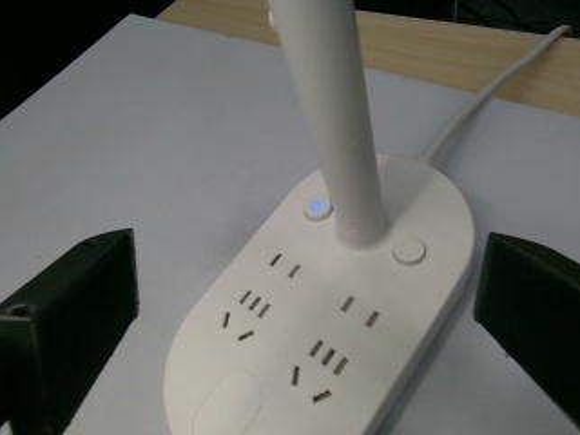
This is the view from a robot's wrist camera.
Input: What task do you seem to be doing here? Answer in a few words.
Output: Reaching toward a white power strip, perhaps to press a button
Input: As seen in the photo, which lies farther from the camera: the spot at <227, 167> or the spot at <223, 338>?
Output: the spot at <227, 167>
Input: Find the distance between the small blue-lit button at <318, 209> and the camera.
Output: approx. 0.207 m
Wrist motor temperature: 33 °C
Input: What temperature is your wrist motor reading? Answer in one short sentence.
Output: My wrist motor is reading 33 °C.
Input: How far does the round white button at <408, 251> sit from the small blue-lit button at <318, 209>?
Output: approx. 0.051 m
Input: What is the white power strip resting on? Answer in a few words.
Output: A pale, flat tabletop
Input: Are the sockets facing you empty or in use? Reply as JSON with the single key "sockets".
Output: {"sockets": "empty"}
